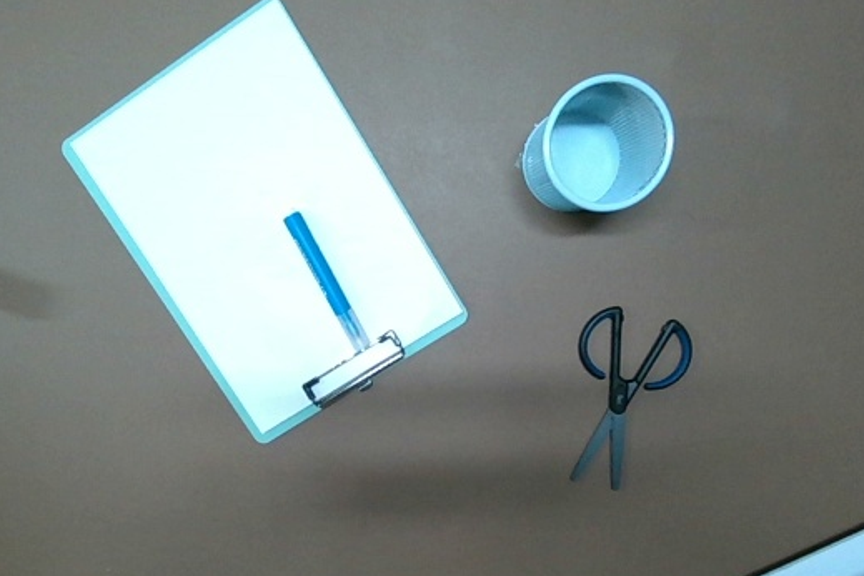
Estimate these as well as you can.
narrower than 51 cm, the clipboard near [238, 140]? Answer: yes
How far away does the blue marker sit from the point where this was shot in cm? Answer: 53.5 cm
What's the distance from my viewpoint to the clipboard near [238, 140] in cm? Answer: 53.8 cm
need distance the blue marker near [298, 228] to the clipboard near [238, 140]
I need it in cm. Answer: 9.1 cm
